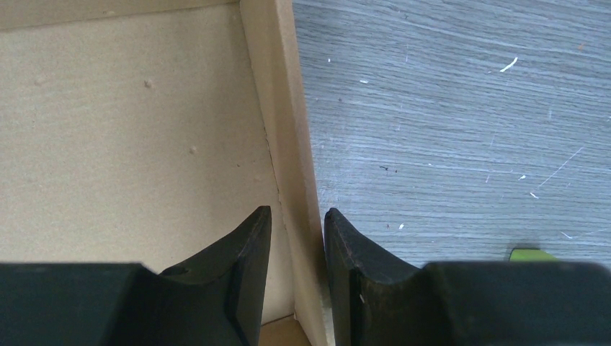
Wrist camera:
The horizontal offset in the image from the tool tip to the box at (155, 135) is 6.9 cm to the left.
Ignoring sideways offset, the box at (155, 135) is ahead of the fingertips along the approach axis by 3.2 cm.
